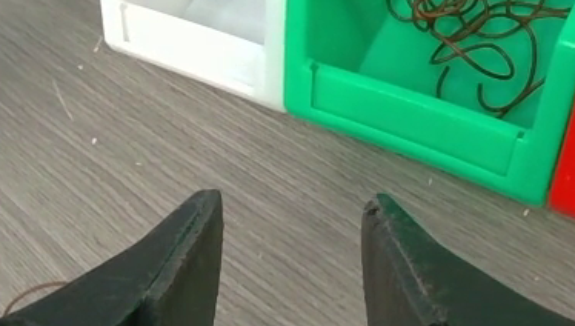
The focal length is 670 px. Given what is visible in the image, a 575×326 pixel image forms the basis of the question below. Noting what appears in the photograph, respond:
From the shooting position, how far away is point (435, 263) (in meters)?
0.100

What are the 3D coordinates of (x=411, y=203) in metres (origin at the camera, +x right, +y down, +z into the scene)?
(0.055, 0.018, 0.297)

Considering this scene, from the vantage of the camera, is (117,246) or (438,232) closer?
(438,232)

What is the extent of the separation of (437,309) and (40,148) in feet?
1.151

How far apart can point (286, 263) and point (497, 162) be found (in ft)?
0.354

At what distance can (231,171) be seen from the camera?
33.8cm

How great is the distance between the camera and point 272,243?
31.4 cm

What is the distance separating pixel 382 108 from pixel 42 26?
26.5 cm

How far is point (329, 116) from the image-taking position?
0.953 ft

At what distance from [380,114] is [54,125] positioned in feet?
0.697

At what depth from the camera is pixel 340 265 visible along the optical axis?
29.8 cm

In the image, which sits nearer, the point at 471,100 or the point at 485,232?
the point at 485,232

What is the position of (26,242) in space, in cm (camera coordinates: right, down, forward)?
(-14.2, 4.3, 36.8)

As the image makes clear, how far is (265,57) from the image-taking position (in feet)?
0.977

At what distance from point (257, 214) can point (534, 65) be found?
14.6 centimetres

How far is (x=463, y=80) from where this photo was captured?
307 mm

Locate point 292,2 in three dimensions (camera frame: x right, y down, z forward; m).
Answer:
(0.002, -0.067, 0.275)

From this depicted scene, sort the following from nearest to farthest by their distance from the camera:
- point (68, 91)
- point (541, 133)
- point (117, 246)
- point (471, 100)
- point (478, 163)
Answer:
point (541, 133) < point (478, 163) < point (471, 100) < point (117, 246) < point (68, 91)

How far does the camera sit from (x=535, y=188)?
0.245 m

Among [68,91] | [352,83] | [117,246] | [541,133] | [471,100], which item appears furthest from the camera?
[68,91]

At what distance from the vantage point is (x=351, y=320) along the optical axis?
287 millimetres

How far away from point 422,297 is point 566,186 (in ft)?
0.567
